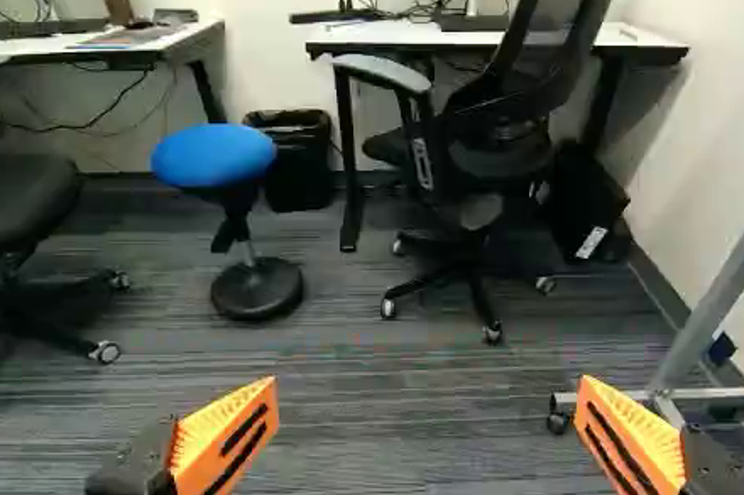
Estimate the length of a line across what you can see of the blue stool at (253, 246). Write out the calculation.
True size ≈ 62.2 cm
Edge pixels: (199, 125), (284, 313)
Size in pixels = √((284 − 199)² + (313 − 125)²) = 206 px
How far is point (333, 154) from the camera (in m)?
2.055
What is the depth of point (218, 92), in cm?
184.0
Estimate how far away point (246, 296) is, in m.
1.390
